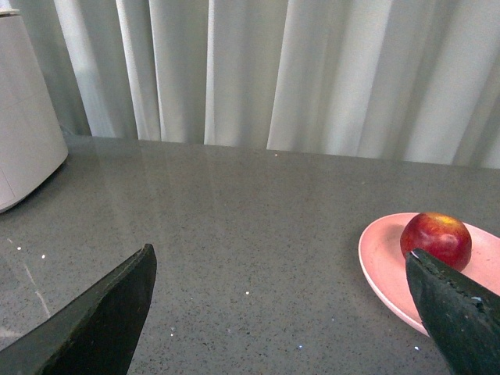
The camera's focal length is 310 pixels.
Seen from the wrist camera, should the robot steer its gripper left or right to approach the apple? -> right
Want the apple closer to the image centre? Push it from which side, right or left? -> right
